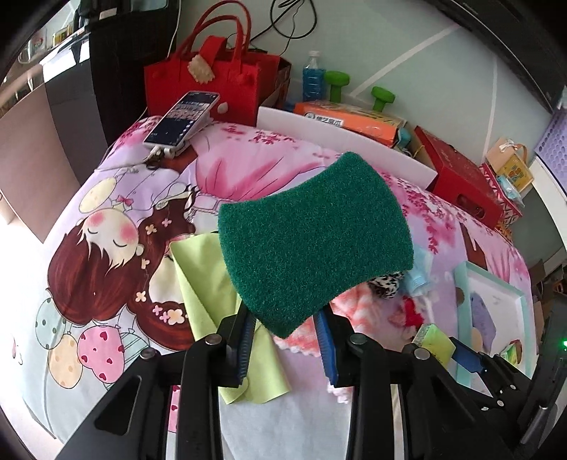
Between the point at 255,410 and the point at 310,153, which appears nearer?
the point at 255,410

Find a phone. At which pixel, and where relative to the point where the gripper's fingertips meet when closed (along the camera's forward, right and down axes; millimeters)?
(182, 118), offset (175, -175, -254)

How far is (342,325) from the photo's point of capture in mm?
87

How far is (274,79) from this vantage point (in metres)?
0.40

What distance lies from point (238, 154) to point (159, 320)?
26.6cm

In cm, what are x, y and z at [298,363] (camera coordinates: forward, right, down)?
(17.9, 1.5, 11.1)

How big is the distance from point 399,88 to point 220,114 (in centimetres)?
54.8

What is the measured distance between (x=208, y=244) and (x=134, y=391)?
0.17m

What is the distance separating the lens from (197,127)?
0.35 meters

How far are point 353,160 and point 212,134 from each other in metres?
0.33

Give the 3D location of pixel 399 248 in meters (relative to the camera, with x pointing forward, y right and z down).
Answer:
(0.099, 0.059, 0.003)

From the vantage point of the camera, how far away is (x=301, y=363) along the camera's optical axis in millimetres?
180

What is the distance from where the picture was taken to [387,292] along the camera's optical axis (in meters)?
0.20

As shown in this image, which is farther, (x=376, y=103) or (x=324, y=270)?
(x=376, y=103)

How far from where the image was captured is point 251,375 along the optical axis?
0.17m

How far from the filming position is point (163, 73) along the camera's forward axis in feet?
1.03

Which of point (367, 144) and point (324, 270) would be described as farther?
point (367, 144)

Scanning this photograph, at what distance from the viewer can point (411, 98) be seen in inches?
19.29

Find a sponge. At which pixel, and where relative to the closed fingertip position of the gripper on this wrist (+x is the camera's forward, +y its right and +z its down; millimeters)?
(314, 241), offset (-31, 15, -36)
